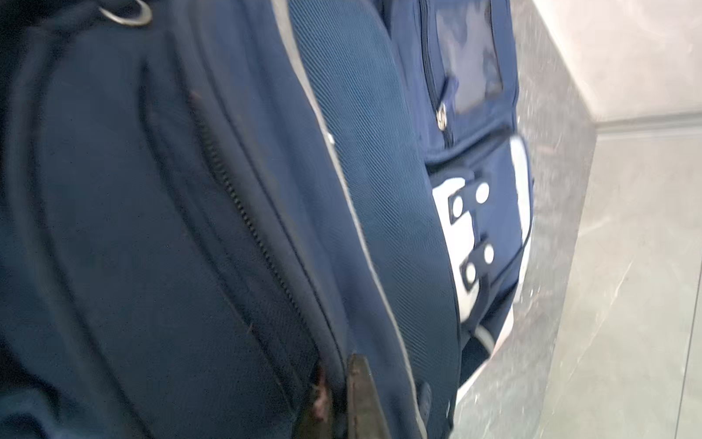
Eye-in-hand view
Comparing how far point (565, 279) and point (481, 185) are from the camera, the farther is point (565, 279).
The range from the camera to point (465, 292) is 300mm.
Comparing point (602, 34) with point (663, 256), the nearer to the camera is point (602, 34).
Point (469, 127) is at a depth of 283mm.
Relative to the camera, point (660, 91) sits at a depth of 581mm.
Straight-line distance, point (565, 279) to point (481, 185): 506mm.
